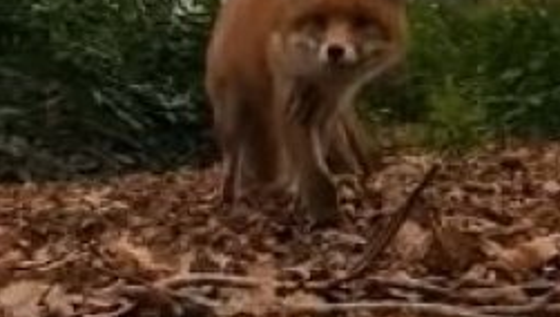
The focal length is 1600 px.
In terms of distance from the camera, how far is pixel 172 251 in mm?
2362

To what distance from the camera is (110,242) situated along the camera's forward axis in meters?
2.31

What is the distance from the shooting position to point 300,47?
268 centimetres

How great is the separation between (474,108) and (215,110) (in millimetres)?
479

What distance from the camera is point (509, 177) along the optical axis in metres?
2.39

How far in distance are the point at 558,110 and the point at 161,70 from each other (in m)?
0.61

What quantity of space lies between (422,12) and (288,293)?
490mm

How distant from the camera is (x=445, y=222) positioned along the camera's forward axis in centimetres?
231

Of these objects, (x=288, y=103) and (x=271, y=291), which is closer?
(x=271, y=291)

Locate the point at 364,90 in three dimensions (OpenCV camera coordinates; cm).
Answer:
(14, -11, 266)

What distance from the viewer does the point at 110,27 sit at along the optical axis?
7.70ft

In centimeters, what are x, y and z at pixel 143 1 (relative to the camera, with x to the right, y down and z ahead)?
(-19, -23, 229)

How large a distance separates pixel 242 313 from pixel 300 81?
92cm

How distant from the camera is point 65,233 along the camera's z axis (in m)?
2.31

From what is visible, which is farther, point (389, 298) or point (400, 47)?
point (400, 47)

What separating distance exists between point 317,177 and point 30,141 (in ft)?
1.79

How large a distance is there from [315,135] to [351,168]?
0.56ft

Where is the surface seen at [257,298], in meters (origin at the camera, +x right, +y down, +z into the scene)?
(-0.03, 0.17, 2.01)

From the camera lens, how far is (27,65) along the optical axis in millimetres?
2370

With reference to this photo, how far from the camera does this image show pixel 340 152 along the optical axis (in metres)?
2.60
